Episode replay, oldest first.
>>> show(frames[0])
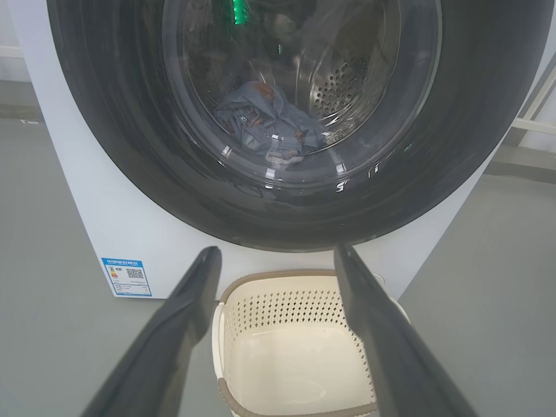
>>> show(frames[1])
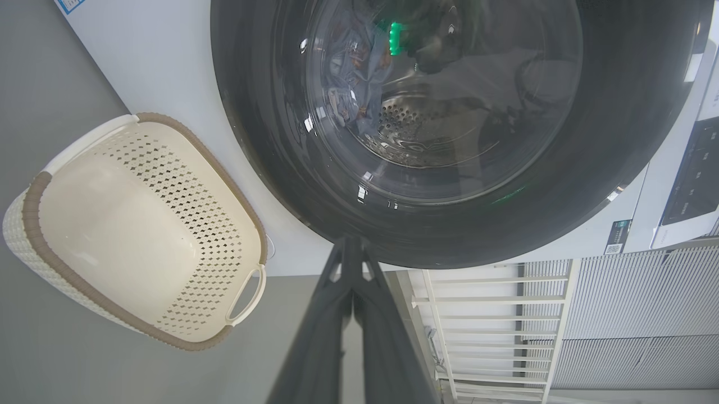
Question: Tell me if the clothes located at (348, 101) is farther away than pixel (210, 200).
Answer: No

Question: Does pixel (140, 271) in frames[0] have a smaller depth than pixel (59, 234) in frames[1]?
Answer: No

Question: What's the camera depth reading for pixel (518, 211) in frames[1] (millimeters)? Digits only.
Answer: 323

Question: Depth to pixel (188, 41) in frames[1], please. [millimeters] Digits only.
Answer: 318

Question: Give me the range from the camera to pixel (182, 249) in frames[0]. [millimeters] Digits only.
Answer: 459

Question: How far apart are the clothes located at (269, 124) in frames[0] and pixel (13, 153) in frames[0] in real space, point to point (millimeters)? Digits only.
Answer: 891

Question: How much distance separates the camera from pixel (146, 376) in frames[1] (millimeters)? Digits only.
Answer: 377

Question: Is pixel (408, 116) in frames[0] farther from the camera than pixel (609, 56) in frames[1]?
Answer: Yes

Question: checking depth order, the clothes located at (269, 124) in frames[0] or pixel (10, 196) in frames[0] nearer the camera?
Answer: clothes located at (269, 124) in frames[0]

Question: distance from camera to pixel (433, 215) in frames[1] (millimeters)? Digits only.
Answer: 361

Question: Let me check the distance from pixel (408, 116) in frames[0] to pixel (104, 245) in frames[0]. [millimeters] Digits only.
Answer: 476

